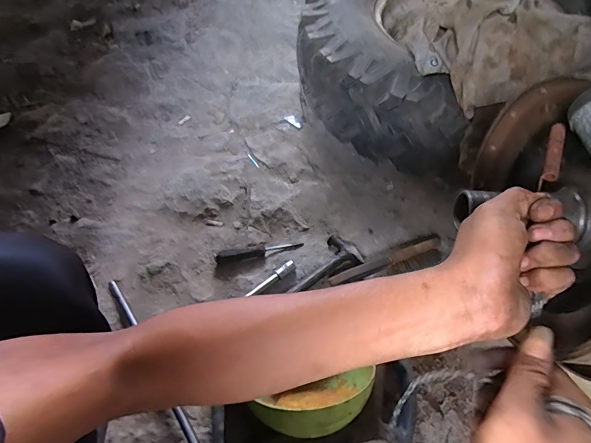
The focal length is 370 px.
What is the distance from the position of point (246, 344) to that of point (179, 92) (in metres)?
0.795

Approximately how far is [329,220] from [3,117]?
734 mm

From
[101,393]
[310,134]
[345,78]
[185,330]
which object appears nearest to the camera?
[101,393]

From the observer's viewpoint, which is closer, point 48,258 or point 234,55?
point 48,258

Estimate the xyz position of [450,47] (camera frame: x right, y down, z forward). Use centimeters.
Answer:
(26.2, -29.6, 63.3)

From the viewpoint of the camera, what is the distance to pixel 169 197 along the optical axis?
754 mm

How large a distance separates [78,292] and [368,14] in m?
0.771

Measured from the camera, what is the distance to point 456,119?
2.076 ft

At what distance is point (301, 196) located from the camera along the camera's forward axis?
779mm

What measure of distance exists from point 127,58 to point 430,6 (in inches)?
30.06

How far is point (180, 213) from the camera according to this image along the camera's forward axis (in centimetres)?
75.0

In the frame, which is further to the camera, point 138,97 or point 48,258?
point 138,97

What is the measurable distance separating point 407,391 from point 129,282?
52.1 cm

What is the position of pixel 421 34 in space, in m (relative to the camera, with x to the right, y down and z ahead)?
(0.214, -0.317, 0.631)

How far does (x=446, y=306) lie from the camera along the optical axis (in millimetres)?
243

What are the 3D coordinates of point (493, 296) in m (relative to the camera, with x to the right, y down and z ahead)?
(0.126, 0.048, 0.238)

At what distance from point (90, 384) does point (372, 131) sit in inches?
24.03

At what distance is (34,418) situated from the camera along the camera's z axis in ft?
0.642

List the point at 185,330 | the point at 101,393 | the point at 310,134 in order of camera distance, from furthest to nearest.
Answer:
the point at 310,134 > the point at 185,330 > the point at 101,393

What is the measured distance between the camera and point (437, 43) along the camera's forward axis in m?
0.611

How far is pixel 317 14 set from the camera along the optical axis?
2.557 feet

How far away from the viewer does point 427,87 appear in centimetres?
65.4
